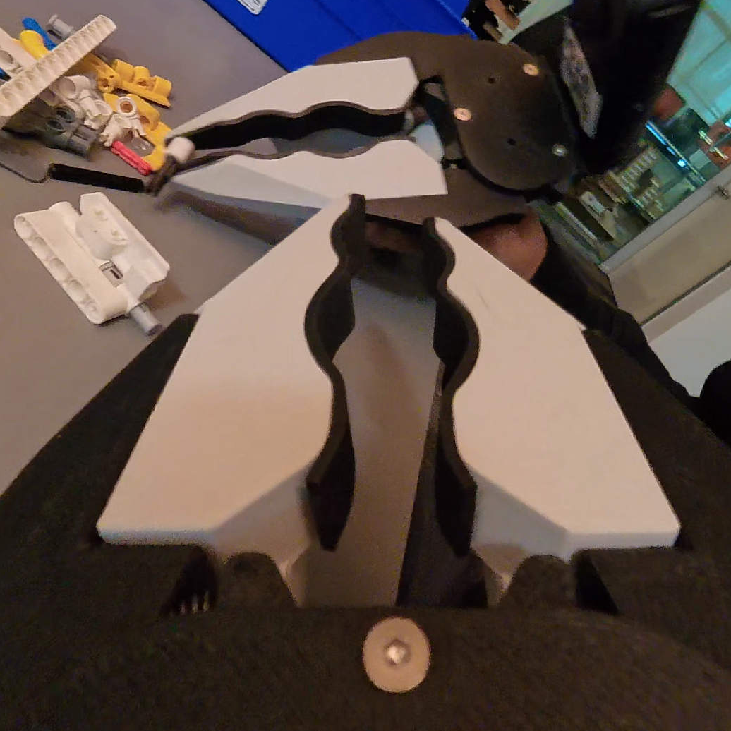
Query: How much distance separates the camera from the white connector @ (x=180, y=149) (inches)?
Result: About 7.9 in.
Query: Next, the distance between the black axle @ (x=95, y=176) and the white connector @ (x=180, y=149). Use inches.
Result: Close to 1.2 in.
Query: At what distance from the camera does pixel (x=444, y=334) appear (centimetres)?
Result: Maybe 10.8 cm.
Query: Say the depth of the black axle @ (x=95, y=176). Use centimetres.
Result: 19.2 cm from the camera.
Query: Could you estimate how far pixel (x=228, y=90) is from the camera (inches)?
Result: It's roughly 11.6 in from the lens.
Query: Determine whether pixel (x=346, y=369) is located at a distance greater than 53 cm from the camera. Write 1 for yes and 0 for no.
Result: 0
